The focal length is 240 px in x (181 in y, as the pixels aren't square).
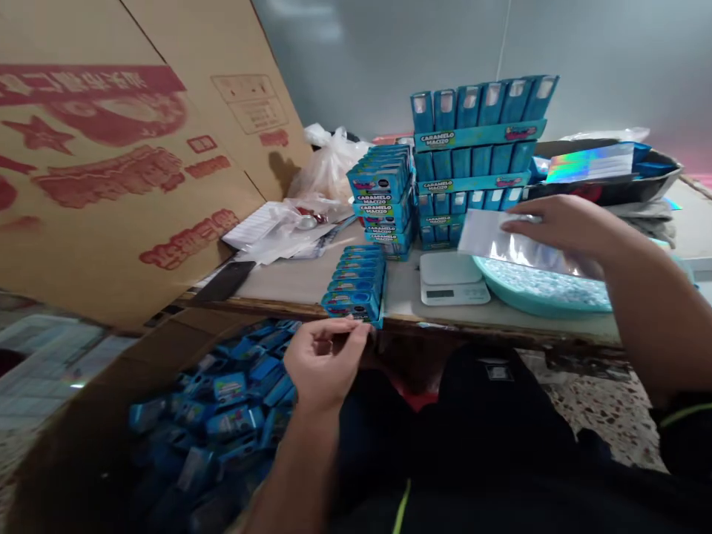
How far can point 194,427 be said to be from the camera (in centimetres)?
70.5

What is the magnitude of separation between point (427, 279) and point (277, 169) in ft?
2.420

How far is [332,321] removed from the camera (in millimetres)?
264

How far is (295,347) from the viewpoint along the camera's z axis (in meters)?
0.258

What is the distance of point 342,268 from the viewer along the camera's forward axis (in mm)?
471

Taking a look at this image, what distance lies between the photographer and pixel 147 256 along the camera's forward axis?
59.6 centimetres

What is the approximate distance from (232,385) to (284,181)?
2.868 ft

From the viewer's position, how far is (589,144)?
1.920ft

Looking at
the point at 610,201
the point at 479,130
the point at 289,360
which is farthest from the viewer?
the point at 610,201

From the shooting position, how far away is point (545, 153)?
2.066 ft

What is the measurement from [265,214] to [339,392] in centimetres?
71.4

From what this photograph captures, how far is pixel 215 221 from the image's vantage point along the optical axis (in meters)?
0.709

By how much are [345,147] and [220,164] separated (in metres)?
0.373

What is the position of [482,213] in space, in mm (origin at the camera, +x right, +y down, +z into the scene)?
(170, -96, 293)

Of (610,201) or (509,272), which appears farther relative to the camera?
(610,201)

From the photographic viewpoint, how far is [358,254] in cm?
49.8

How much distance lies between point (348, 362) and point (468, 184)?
45.0cm

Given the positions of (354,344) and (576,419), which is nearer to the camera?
(354,344)

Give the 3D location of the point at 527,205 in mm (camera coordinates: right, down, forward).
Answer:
(198, -95, 241)

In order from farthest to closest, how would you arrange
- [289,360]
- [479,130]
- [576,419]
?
[576,419] > [479,130] > [289,360]

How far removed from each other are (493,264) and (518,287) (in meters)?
0.079

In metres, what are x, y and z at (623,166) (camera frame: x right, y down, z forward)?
(0.633, -0.320, 0.453)
